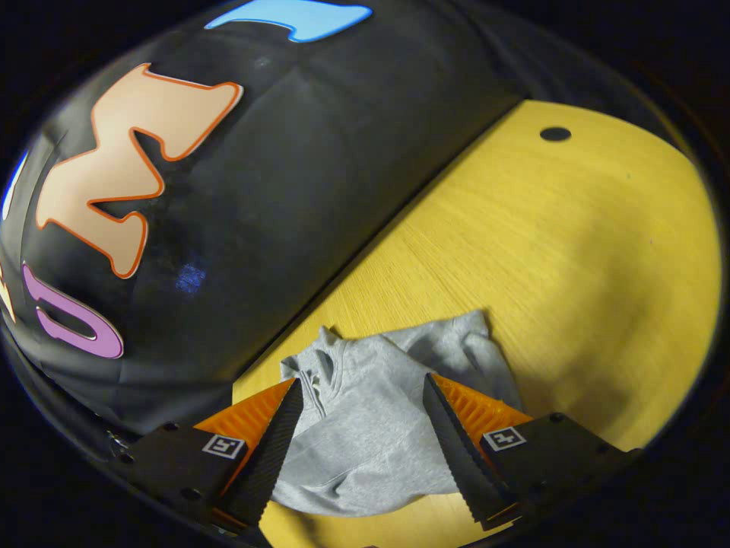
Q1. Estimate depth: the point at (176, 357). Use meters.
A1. 0.393 meters

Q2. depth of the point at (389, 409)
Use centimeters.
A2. 21.9 centimeters

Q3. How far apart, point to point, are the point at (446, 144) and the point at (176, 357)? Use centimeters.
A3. 72.1 centimeters

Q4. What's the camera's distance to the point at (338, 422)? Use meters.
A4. 0.252 meters

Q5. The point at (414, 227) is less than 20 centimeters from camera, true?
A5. no

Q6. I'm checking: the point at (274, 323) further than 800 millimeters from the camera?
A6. no

